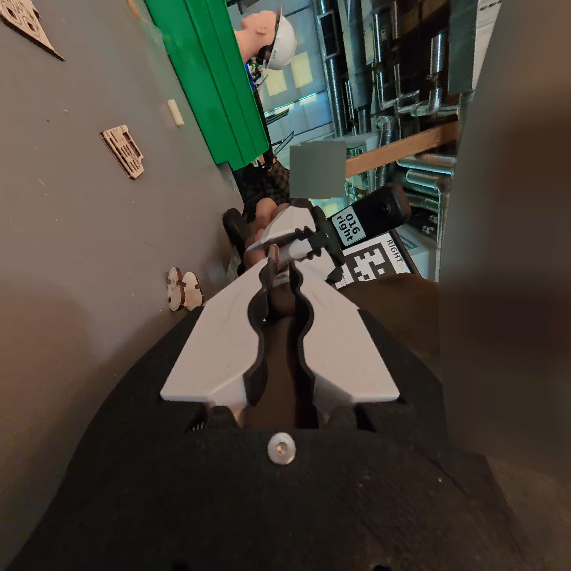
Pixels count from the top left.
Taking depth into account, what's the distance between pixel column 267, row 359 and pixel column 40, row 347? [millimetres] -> Around 183 millimetres.
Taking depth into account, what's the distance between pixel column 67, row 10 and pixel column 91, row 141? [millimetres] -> Around 99 millimetres.
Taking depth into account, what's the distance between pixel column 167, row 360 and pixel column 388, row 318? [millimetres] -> Around 301 millimetres.
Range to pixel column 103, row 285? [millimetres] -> Around 113 millimetres.
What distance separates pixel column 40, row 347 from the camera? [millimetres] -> Around 81 millimetres.
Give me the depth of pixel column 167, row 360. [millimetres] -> Around 74 millimetres.
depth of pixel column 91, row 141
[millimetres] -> Around 136 millimetres.
